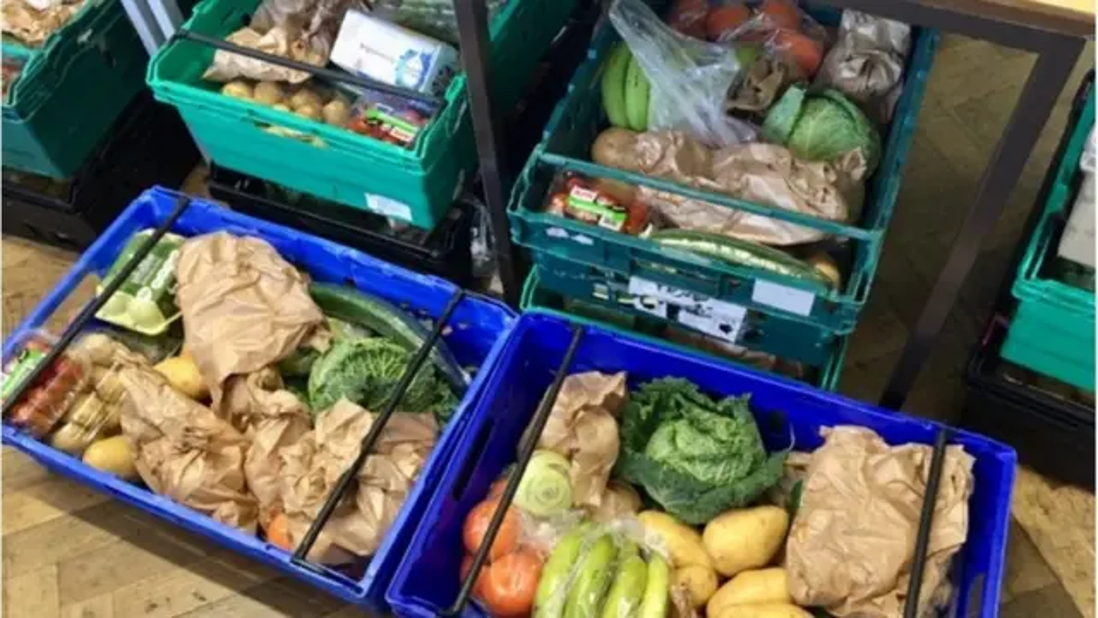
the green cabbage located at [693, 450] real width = 0.18 m
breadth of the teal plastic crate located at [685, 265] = 0.40 m
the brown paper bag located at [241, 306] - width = 0.16 m
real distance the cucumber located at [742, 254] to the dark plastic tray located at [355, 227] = 0.53 m
